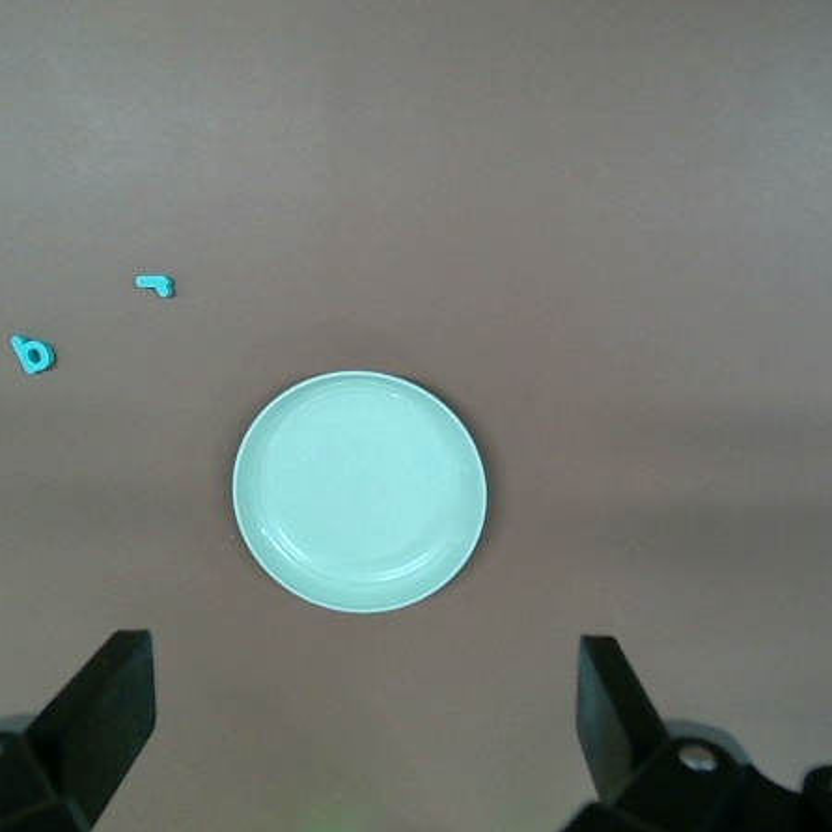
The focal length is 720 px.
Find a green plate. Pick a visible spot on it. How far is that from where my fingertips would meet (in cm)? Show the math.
Where the fingertips would meet: at (373, 651), depth ≈ 16.4 cm
Green plate: at (359, 491), depth ≈ 58.2 cm
Forward = object depth - fingertip depth = 58.2 - 16.4 = 41.8 cm
Right of the fingertips ≈ -3.9 cm
Down from the fingertips ≈ 2.3 cm
Straight-line distance = sqrt(forward^2 + right^2 + down^2) = sqrt(41.8^2 + (-3.9)^2 + 2.3^2) = 42.0 cm
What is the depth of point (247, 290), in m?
0.558
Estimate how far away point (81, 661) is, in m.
0.630
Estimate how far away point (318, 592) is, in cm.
58.5
